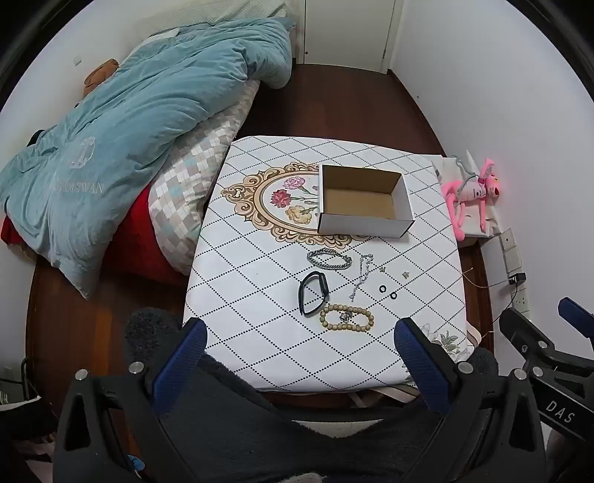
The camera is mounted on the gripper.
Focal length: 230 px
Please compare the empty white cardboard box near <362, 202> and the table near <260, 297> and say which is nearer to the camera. The table
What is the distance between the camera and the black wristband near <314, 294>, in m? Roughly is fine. ~0.40 m
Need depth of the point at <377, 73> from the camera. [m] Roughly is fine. ~1.72 m
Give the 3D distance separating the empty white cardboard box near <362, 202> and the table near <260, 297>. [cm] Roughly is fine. ~29 cm
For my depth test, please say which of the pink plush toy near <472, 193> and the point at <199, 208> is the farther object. The pink plush toy near <472, 193>
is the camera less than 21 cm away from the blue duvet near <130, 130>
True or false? False
